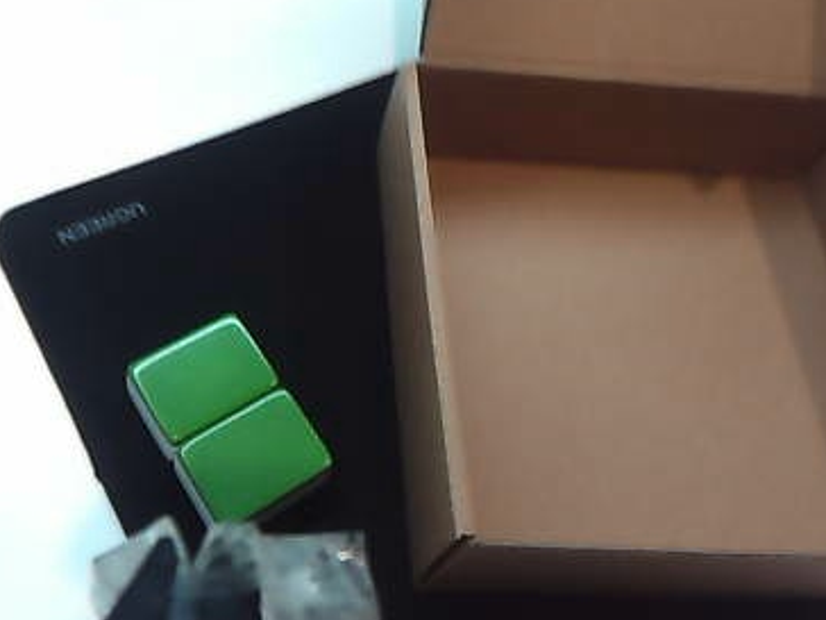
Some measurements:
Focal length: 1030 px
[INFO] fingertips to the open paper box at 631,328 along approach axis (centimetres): 26.8
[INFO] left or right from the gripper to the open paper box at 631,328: right
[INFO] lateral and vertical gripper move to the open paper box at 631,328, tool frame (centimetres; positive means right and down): [14.5, 17.7]
